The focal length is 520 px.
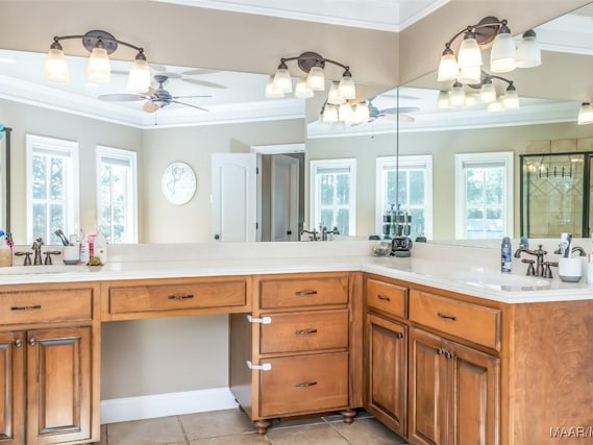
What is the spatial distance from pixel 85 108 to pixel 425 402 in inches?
90.2

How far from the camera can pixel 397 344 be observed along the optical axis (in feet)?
8.23

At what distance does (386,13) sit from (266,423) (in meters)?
2.55

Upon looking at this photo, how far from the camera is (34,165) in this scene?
106 inches

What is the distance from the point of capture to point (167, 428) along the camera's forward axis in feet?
9.12

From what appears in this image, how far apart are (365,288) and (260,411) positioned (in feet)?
2.77

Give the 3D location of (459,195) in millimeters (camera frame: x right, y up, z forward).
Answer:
(907, 151, 2915)

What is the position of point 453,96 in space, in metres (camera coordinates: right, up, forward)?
(0.88, 0.71, 2.92)

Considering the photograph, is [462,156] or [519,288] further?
[462,156]

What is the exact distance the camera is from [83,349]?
2.31 meters

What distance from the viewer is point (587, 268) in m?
2.05

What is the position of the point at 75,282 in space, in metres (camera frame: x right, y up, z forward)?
(-0.99, -0.27, 2.29)

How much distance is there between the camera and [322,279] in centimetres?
274

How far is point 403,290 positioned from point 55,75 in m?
2.00

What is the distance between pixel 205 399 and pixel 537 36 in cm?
259

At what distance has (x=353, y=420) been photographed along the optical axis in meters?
2.88

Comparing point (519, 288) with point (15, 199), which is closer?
point (519, 288)

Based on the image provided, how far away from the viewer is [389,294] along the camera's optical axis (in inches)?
101

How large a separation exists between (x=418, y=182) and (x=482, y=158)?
1.69ft

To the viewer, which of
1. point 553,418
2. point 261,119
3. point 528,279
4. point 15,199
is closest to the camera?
point 553,418

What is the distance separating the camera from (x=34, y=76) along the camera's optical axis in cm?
267

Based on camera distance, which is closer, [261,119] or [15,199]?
[15,199]

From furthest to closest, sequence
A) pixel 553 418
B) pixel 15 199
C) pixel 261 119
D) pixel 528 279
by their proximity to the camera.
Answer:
pixel 261 119
pixel 15 199
pixel 528 279
pixel 553 418
